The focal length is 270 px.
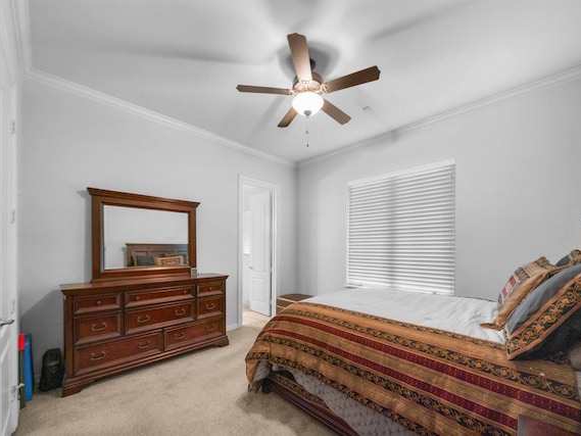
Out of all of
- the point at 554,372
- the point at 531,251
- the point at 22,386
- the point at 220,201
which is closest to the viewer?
the point at 554,372

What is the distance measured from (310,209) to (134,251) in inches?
110

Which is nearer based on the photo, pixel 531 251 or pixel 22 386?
pixel 22 386

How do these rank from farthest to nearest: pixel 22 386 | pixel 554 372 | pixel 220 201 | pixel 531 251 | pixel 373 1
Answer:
pixel 220 201 > pixel 531 251 > pixel 22 386 > pixel 373 1 > pixel 554 372

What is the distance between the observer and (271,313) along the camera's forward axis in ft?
15.6

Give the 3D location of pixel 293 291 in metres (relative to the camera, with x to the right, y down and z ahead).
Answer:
(0.07, 1.36, 4.95)

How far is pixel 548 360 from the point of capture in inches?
44.3

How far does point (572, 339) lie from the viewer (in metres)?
1.08

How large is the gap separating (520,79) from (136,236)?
4306mm

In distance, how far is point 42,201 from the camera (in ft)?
8.60

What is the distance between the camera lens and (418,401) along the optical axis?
1.34 m

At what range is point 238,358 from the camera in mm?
2998

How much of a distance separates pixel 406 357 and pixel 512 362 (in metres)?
0.47

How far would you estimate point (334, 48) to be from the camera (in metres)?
2.11

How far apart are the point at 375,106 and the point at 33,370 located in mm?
4177

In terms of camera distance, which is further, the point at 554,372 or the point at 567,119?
the point at 567,119

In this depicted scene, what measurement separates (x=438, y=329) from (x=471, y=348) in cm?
26

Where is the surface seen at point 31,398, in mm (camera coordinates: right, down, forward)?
(-2088, 1459, 2249)

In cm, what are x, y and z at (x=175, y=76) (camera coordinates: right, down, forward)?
(-107, -133, 254)

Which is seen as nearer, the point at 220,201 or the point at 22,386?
the point at 22,386

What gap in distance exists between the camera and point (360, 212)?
13.5ft

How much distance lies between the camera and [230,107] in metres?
3.09

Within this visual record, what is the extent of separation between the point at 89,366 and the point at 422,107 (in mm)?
4214
